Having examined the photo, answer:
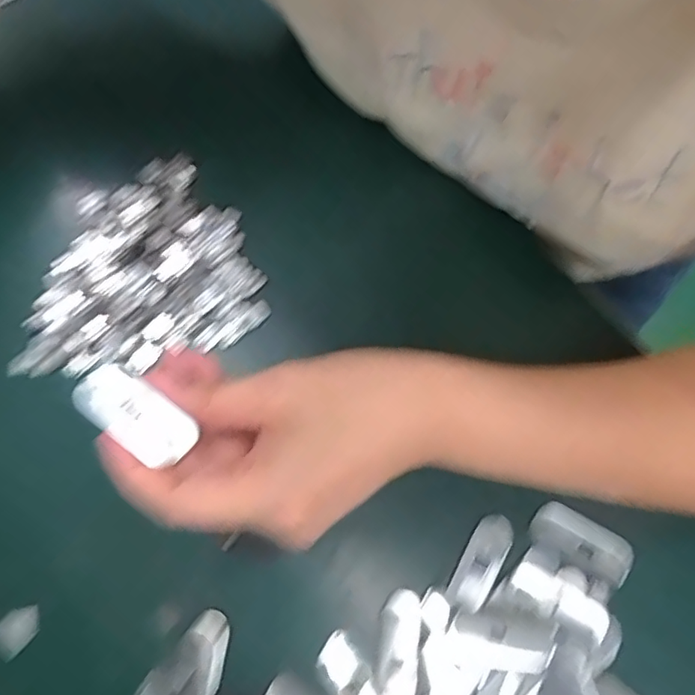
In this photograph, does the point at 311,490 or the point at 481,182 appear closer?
the point at 311,490

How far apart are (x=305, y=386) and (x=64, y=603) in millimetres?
171

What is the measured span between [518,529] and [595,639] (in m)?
0.058

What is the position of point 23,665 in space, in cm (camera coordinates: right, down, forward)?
(-15.0, 14.7, 26.8)

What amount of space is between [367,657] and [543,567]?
95 mm

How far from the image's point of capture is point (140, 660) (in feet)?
0.884

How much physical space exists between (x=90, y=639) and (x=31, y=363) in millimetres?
140

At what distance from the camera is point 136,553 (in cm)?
28.7

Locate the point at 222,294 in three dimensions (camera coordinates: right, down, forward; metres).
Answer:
(-0.068, -0.029, 0.315)

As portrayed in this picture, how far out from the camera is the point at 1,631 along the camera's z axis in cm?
27.2

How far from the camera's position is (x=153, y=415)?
23.0 cm

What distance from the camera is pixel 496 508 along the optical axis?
291 millimetres

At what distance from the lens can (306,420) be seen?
0.698 ft

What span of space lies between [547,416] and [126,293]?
8.70 inches

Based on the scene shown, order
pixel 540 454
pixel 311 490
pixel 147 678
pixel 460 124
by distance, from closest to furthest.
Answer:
pixel 311 490 → pixel 540 454 → pixel 147 678 → pixel 460 124

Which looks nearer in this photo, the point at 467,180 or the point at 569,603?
the point at 569,603

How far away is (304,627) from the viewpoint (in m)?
0.277

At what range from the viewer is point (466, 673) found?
0.870 ft

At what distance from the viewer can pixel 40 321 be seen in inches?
12.09

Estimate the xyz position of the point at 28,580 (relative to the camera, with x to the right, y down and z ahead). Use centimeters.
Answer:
(-15.5, 11.3, 28.1)

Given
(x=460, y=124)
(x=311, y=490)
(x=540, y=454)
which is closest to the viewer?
(x=311, y=490)

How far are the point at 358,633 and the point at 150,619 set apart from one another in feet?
0.325
